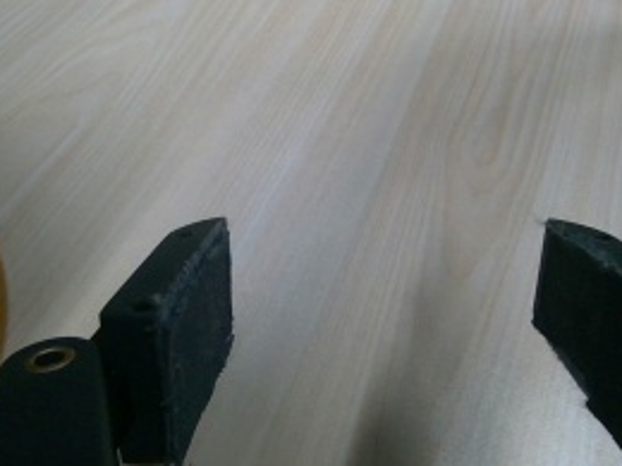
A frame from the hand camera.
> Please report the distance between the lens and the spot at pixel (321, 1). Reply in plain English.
From the viewpoint of this photo, the spot at pixel (321, 1) is 10.1 inches away.
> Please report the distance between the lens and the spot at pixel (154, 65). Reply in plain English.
From the viewpoint of this photo, the spot at pixel (154, 65) is 9.2 inches away.
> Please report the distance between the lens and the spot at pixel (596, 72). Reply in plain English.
From the viewpoint of this photo, the spot at pixel (596, 72) is 8.6 inches away.
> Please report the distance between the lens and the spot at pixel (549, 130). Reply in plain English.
From the viewpoint of this photo, the spot at pixel (549, 130) is 8.0 inches away.
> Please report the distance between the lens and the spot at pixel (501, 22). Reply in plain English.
From the viewpoint of this photo, the spot at pixel (501, 22) is 9.5 inches away.
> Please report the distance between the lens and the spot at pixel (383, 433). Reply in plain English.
From the viewpoint of this photo, the spot at pixel (383, 433) is 5.6 inches away.
